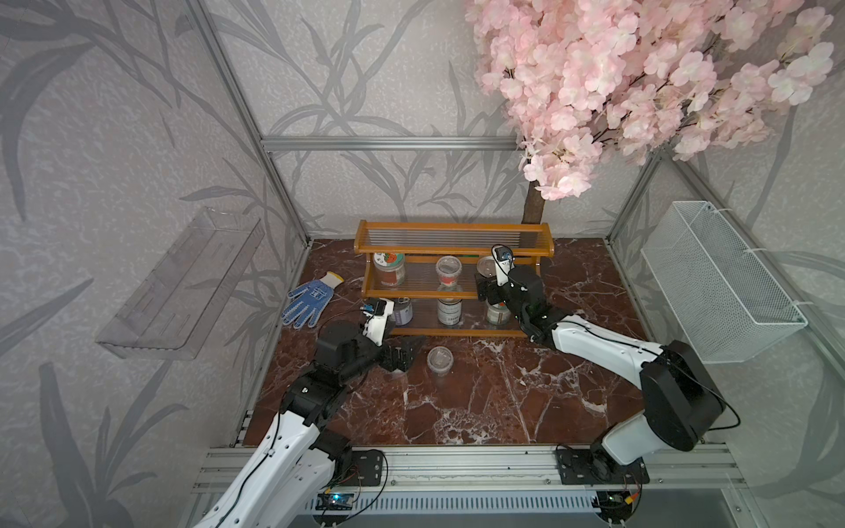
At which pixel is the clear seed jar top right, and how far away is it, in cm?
(440, 359), 86.5 cm
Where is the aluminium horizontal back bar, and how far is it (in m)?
(273, 144), 0.950 m
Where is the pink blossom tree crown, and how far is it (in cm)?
(566, 108), 51.6 cm
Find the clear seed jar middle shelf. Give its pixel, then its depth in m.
(448, 267), 0.868 m
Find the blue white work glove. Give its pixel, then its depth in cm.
(309, 299), 105.5 cm
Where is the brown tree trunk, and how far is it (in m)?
(534, 208), 0.903 m
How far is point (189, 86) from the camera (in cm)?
72.3
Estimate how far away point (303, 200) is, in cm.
113.8
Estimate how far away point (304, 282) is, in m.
1.109
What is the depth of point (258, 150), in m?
0.952
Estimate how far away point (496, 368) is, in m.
0.911
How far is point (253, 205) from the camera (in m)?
0.967
